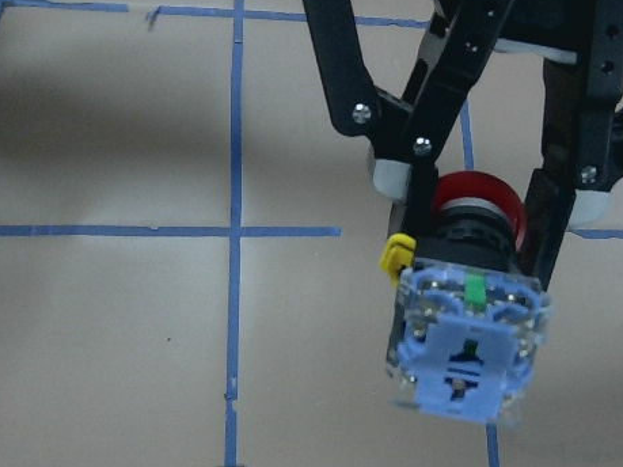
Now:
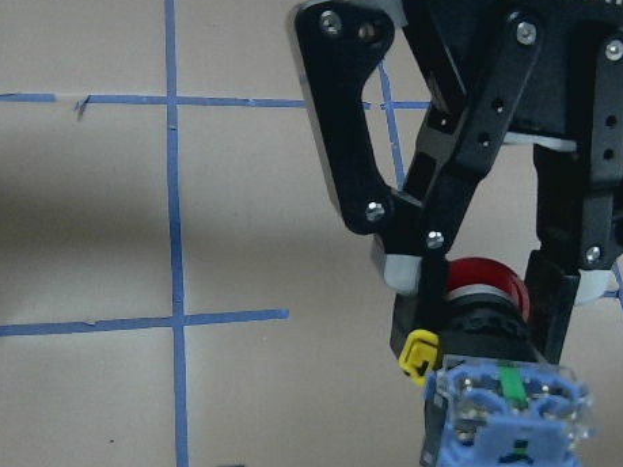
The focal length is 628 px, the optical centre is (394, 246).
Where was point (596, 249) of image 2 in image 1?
moved
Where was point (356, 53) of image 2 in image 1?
moved
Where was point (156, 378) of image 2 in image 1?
[212, 284]
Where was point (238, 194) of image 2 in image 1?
[298, 111]
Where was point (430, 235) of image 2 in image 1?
moved
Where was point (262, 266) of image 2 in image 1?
[318, 184]
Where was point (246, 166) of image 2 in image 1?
[307, 83]
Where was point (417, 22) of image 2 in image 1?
moved
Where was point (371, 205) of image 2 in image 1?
moved
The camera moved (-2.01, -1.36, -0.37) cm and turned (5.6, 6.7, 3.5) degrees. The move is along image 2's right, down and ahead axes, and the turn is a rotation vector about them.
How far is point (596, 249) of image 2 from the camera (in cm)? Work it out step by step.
Same point in image 1: it moved, so can't triangulate
Estimated depth: about 19.3 cm
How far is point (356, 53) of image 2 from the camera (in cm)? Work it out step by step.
Same point in image 1: it moved, so can't triangulate
Estimated depth: about 15.6 cm
